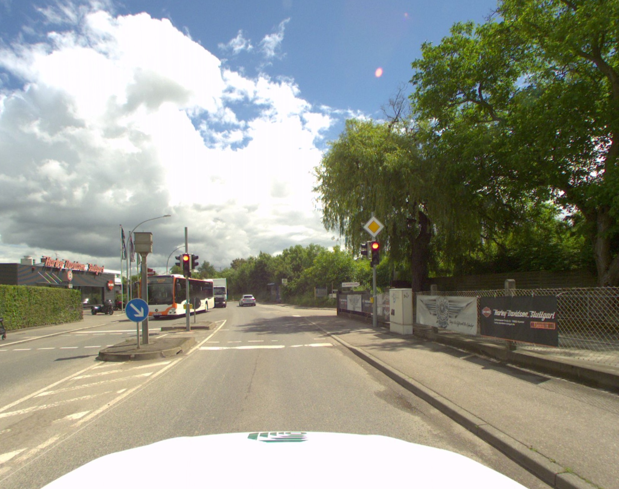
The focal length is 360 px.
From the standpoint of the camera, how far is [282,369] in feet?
22.7

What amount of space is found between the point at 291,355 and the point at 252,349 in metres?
1.49

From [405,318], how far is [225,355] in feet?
17.9

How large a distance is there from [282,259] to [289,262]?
12.2ft

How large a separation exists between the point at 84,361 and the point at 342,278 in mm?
34078

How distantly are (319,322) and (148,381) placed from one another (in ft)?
37.6

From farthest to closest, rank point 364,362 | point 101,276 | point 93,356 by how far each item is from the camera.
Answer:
point 101,276 > point 93,356 > point 364,362

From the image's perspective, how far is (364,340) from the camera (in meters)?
10.2

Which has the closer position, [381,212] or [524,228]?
[381,212]

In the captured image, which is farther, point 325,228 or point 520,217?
point 520,217

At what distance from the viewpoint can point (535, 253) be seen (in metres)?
20.2

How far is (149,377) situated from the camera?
6.22m

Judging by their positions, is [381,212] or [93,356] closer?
[93,356]

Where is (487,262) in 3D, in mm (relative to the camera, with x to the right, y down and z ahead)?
(10752, 1202, 23575)

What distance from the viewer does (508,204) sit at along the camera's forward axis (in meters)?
23.6

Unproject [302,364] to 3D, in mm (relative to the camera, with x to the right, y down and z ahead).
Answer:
(-183, 2516, 7502)

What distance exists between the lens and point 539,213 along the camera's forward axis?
2295cm

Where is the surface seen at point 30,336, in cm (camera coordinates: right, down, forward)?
(-1138, 364, 1329)

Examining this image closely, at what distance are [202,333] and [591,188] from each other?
50.1 ft

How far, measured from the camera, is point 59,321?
1838 cm

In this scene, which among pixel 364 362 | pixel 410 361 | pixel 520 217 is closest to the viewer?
pixel 410 361

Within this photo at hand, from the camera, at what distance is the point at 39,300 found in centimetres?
1653

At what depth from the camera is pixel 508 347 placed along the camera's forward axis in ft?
22.6
